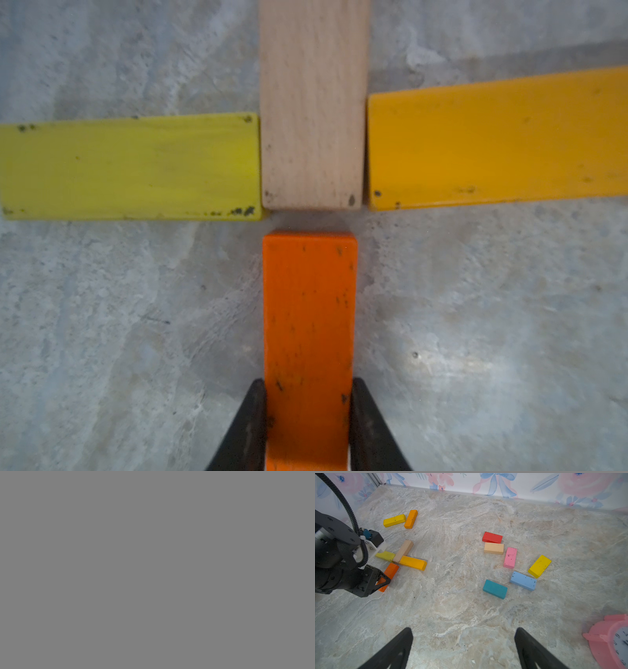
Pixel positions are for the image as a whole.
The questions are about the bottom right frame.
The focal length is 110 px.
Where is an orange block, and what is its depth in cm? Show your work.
Pixel: (411, 518)
Opposite edges: (407, 528), (415, 509)
Apparent span = √((415 - 407)² + (528 - 509)²) = 21 px
Real span ≈ 9.0 cm
Depth = focal length · real span / apparent span = 110 · 9.0 / 21 = 47.1 cm
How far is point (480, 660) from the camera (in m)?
0.250
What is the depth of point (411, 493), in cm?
54.2
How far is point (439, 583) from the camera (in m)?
0.336
